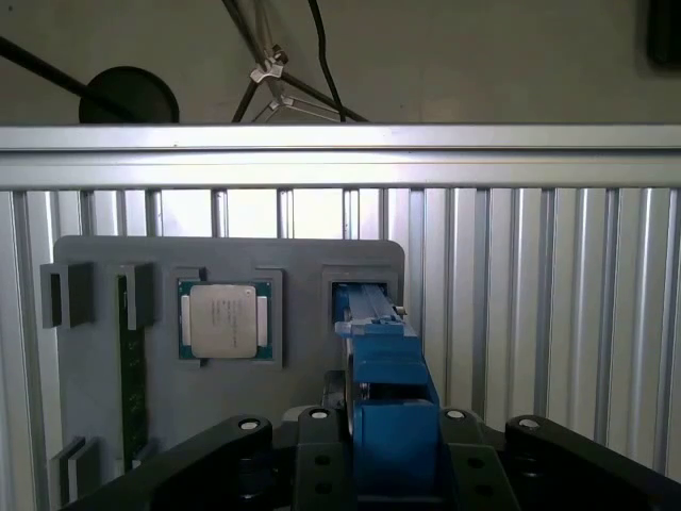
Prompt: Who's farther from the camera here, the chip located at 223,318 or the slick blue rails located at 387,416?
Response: the chip

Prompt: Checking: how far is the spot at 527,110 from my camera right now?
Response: 104.9 centimetres

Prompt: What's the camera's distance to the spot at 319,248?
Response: 24.7 centimetres

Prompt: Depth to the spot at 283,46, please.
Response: 102.5 centimetres

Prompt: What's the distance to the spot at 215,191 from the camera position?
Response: 25.1 centimetres

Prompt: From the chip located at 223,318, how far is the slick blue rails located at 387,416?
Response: 15.8 centimetres

